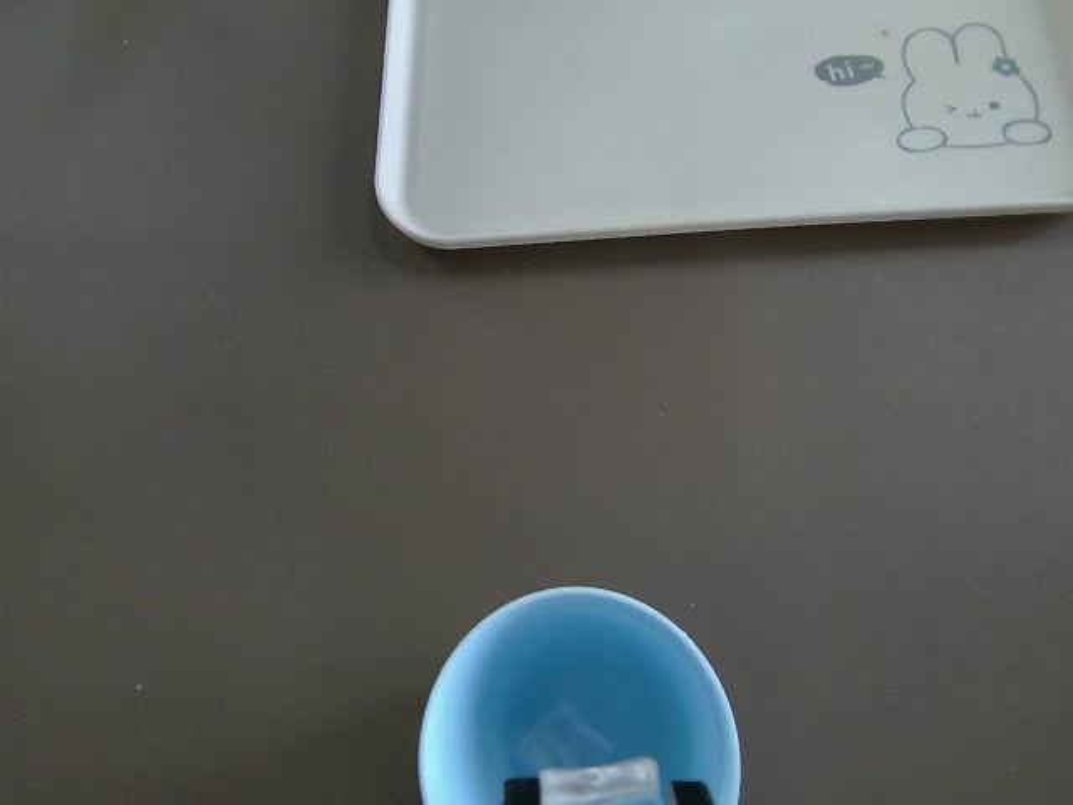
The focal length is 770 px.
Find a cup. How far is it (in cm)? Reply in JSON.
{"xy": [480, 686], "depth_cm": 21.8}
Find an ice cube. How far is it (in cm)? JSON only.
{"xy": [592, 779], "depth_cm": 16.5}
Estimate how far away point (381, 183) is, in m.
0.330
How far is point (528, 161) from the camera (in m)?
0.338
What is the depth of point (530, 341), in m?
0.312
